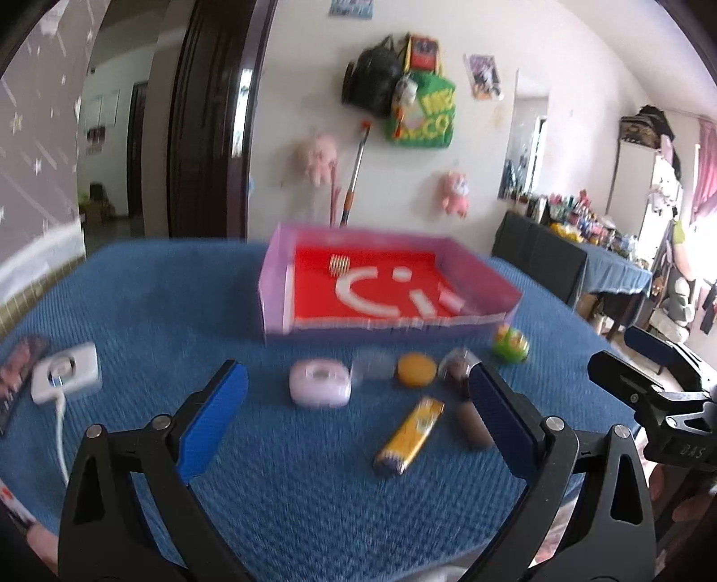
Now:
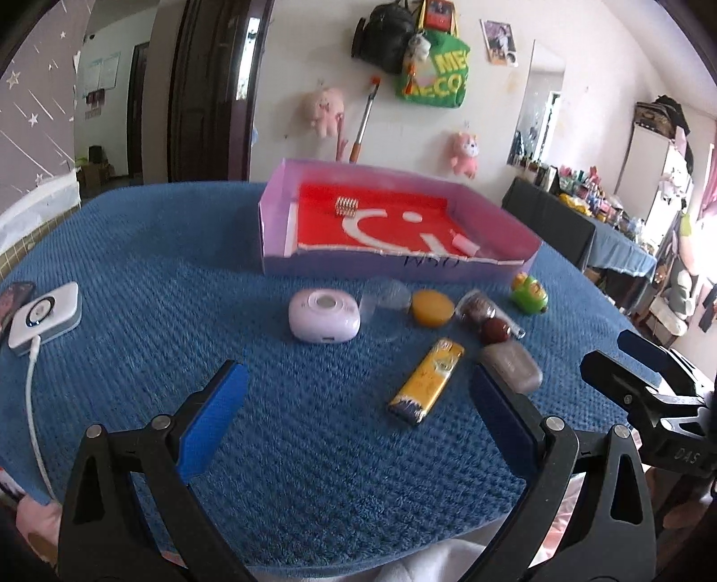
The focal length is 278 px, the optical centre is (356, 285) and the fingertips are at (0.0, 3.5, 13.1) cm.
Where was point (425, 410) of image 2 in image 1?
[407, 461]
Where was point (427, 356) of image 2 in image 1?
[410, 415]
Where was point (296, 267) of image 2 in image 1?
[294, 338]
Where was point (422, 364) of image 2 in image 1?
[406, 422]
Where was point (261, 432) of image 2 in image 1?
[271, 484]
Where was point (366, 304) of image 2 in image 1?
[357, 370]
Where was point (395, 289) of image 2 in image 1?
[382, 356]
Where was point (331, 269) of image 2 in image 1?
[325, 339]
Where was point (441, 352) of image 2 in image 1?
[423, 410]
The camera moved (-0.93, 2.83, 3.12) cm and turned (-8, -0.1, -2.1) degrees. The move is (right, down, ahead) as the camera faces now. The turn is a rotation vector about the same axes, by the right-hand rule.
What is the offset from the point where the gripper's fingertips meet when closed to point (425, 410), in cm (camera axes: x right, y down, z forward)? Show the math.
Match in image 1: (407, 461)
Lens distortion: large, but it mostly cancels out here
Without the rotation = (407, 461) rotated by (8, 0.1, 2.1) degrees = (398, 412)
Parallax in x = 398 - 425 = -27 px
Pixels from centre = 398 - 356 = 42 px
Depth = (focal length × move right - pixels from centre × move ahead) / parallax = (278 × (-0.93) - 42 × 3.12) / (-27) = (-258.54 - 131.04) / (-27) = -389.58 / (-27) = 14.4 cm
Right of the camera ≈ 4.0 cm
Down from the camera ≈ 7.2 cm
From the fingertips = (right, down, depth) - fingertips = (4.0, 7.2, 14.4) - (0.0, 3.5, 13.1) = (4.0, 3.7, 1.3) cm
Would closing now pinch that exact spot? no
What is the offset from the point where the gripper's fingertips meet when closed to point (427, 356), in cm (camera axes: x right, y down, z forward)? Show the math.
Match in image 1: (410, 415)
Lens distortion: small
Without the rotation = (410, 415) rotated by (8, 0.1, 2.1) degrees = (404, 372)
Parallax in x = 404 - 427 = -23 px
Pixels from centre = 404 - 356 = 48 px
Depth = (focal length × move right - pixels from centre × move ahead) / parallax = (278 × (-0.93) - 48 × 3.12) / (-23) = (-258.54 - 149.76) / (-23) = -408.3 / (-23) = 17.8 cm
Right of the camera ≈ 4.8 cm
Down from the camera ≈ 4.8 cm
From the fingertips = (right, down, depth) - fingertips = (4.8, 4.8, 17.8) - (0.0, 3.5, 13.1) = (4.8, 1.3, 4.7) cm
Would closing now pinch that exact spot? no
